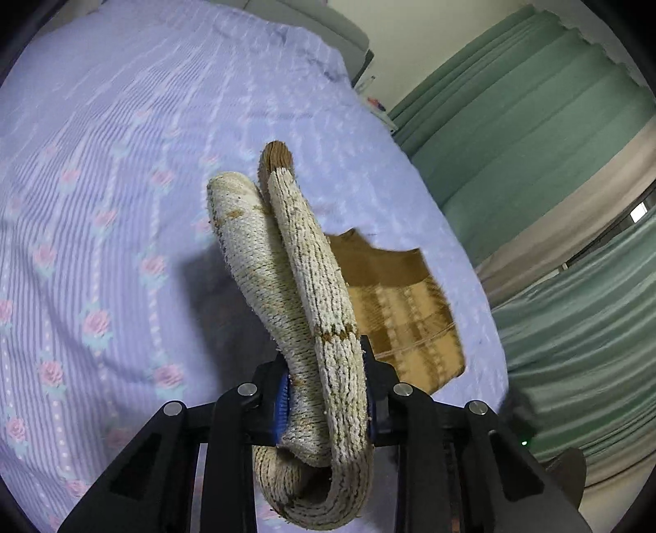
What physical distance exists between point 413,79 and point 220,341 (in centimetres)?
239.1

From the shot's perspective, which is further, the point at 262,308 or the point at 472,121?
the point at 472,121

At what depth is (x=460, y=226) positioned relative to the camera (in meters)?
1.412

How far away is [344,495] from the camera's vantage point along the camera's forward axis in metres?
0.061

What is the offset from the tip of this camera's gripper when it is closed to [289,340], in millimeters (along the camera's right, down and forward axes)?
(-14, -12, -38)

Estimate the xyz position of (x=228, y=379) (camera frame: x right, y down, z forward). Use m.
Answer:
(-0.070, 0.071, 0.164)

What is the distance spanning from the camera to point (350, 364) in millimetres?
79

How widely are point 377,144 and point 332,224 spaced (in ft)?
1.634

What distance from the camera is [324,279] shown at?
9.0cm

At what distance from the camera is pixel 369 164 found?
509 mm

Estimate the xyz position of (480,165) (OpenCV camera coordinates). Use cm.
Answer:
(96.5, -72.1, 125.9)

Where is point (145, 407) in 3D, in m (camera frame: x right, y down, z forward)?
(-0.118, 0.083, 0.119)

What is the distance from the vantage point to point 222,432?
0.182ft

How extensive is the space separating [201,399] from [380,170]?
1.829 feet

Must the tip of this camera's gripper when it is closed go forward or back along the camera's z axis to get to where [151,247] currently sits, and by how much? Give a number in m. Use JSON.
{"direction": "forward", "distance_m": 0.029}

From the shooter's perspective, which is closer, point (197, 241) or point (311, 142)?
point (197, 241)

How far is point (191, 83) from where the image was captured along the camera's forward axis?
10.66 inches

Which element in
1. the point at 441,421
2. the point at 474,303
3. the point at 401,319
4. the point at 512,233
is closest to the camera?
the point at 441,421

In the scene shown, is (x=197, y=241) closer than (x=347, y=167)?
Yes

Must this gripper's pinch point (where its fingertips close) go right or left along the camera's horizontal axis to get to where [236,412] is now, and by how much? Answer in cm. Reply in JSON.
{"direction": "left", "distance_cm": 2.6}

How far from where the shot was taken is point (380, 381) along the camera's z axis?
8.2cm

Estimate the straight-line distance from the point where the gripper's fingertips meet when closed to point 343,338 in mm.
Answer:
51

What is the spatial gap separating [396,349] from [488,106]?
182.5cm

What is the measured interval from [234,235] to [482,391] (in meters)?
0.576

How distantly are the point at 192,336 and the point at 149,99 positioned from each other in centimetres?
31.4

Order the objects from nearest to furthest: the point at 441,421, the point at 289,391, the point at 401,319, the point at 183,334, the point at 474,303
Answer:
the point at 441,421 → the point at 289,391 → the point at 183,334 → the point at 401,319 → the point at 474,303

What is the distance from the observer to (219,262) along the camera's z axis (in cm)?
19.6
